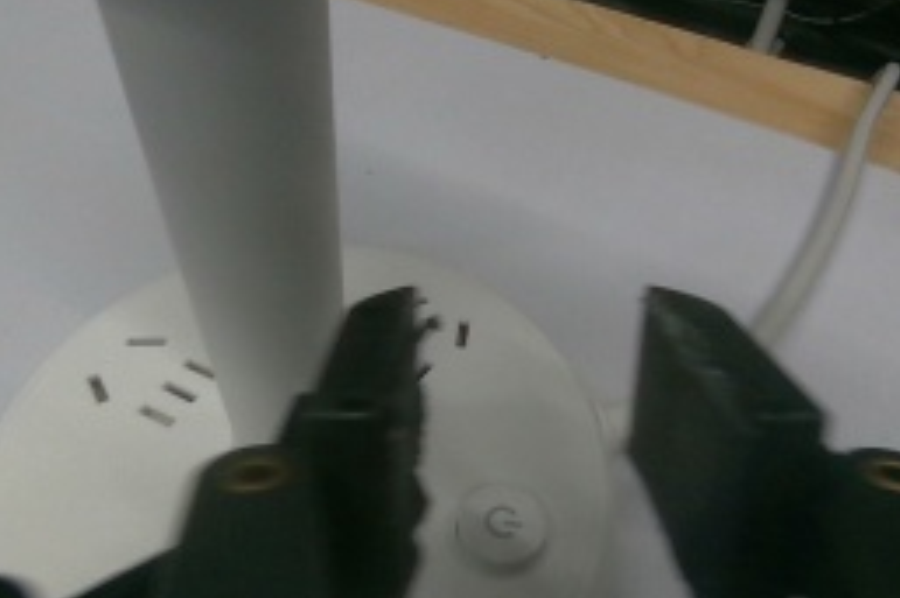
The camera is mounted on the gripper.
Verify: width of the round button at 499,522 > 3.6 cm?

No

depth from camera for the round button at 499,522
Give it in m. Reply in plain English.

The distance from the camera to the round button at 499,522 is 0.13 m.

